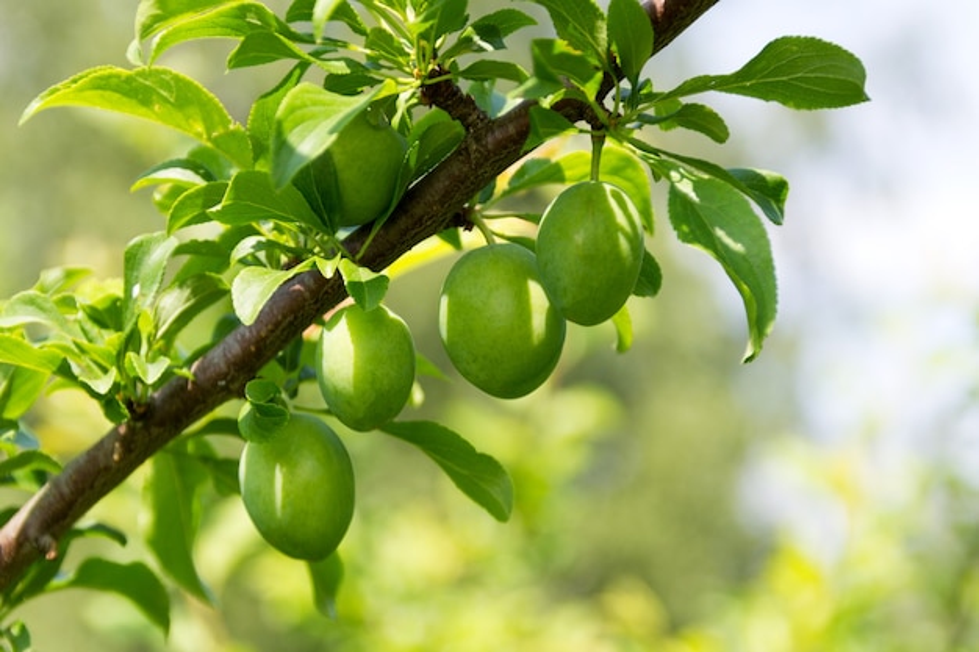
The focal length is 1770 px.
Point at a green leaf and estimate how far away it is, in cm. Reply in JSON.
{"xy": [152, 103], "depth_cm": 42.4}
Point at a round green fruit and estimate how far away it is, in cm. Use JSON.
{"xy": [499, 321], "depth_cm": 39.7}
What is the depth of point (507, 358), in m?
0.396
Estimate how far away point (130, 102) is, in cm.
42.0
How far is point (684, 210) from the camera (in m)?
0.398
